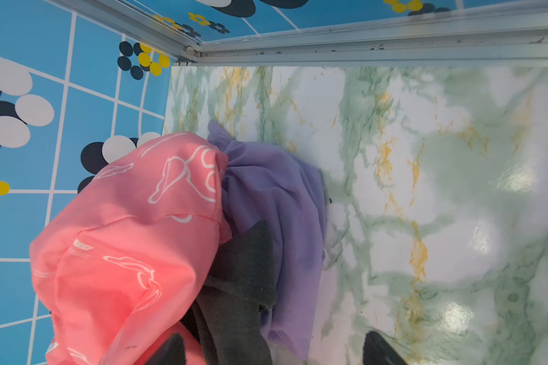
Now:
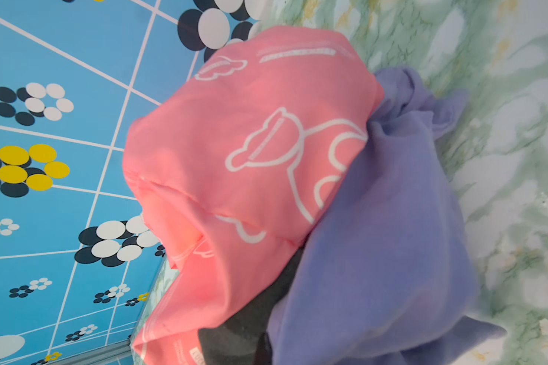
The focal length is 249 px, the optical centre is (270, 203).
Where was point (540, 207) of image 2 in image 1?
[362, 317]
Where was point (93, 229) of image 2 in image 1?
out of view
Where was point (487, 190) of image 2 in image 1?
[325, 304]
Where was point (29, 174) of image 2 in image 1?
out of view
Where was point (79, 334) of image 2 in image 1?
out of view
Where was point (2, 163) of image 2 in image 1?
out of view
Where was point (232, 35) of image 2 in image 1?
hidden
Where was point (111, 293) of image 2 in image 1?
out of view
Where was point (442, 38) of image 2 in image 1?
hidden
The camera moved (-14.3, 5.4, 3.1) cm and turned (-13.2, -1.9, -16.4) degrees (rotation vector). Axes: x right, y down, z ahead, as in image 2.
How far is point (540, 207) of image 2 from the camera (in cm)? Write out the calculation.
Same point in image 1: (362, 317)
Lens distortion: small, but non-square pixels can throw off triangulation
Depth ≈ 18.7 cm
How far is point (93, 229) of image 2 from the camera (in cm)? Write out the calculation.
Same point in image 1: out of view, so can't triangulate
Depth ≈ 53.7 cm
